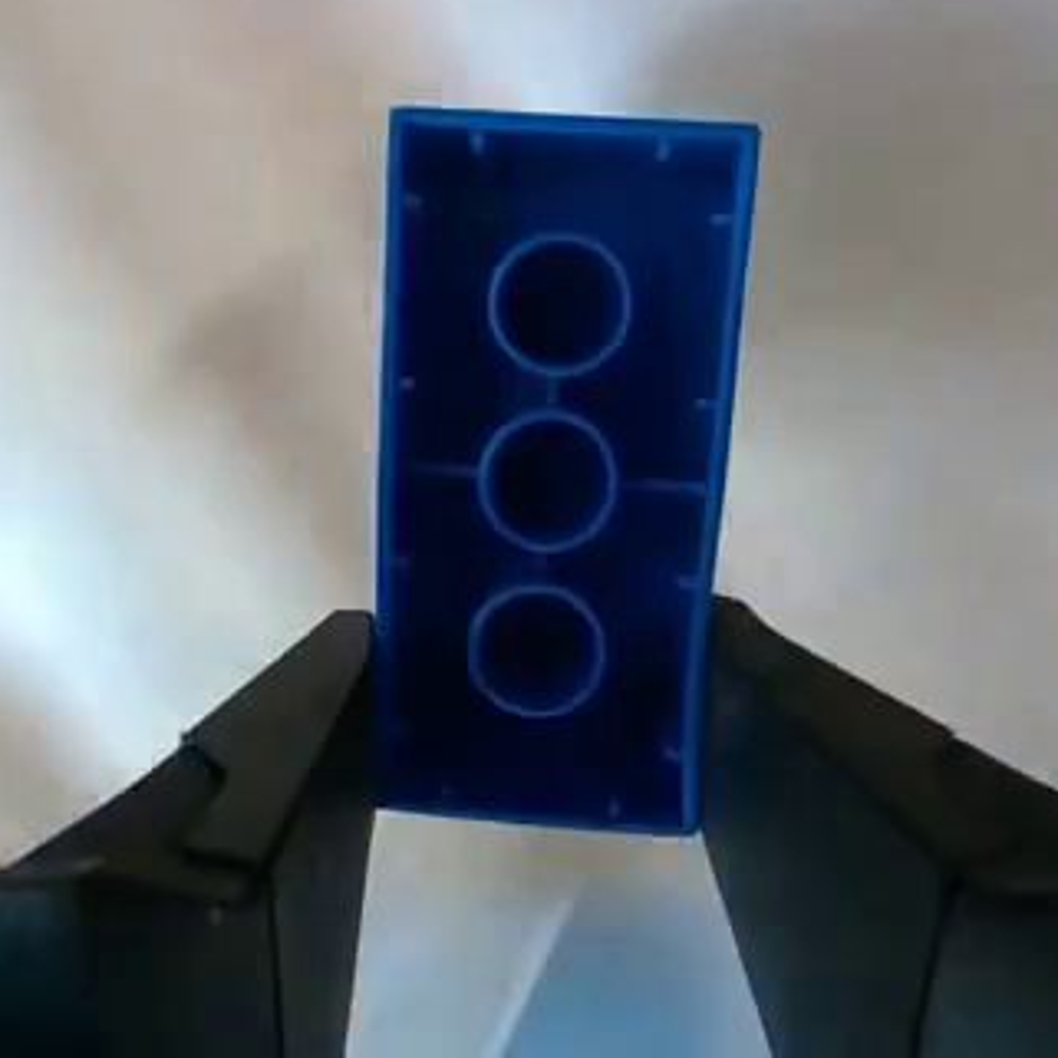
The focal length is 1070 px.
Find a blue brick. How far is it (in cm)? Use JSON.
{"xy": [565, 219], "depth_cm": 9.2}
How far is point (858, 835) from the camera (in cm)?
6.8
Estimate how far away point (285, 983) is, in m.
0.065
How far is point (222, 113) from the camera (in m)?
0.180
